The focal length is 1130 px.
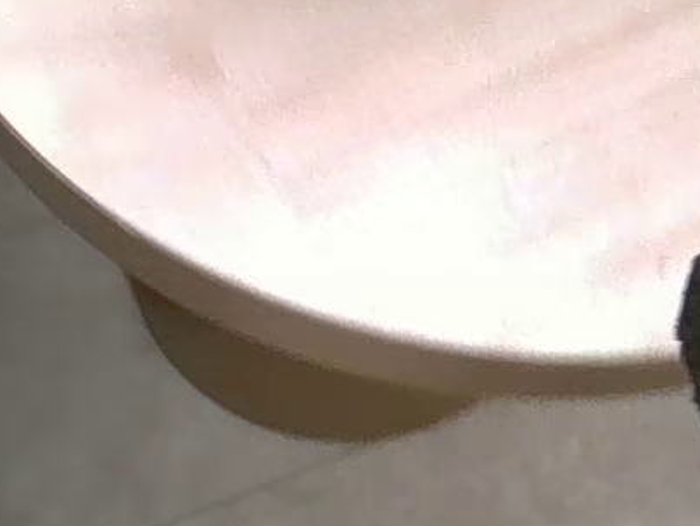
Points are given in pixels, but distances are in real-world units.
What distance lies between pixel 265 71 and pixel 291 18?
0.018 meters

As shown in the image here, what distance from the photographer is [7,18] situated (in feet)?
0.841

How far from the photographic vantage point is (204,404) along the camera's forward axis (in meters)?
1.004

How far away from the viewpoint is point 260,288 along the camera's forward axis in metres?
0.230

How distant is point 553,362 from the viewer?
0.231 metres

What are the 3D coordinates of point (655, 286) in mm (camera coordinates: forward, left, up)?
(242, -62, -5)

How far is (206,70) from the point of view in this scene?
0.256 metres

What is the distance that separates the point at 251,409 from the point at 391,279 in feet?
2.594

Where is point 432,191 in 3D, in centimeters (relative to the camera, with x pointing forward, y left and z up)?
(24.7, -1.7, 1.5)

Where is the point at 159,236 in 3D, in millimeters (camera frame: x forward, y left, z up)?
(232, 40, 6)

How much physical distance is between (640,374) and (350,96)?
0.087 meters

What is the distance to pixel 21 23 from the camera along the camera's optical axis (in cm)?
25.6

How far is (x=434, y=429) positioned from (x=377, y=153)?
31.71 inches

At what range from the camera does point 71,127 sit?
24.2 centimetres

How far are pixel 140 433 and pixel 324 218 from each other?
2.554 feet

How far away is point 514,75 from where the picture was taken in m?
0.267

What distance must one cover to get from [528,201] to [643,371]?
0.043m

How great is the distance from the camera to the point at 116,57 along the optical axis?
0.255 metres
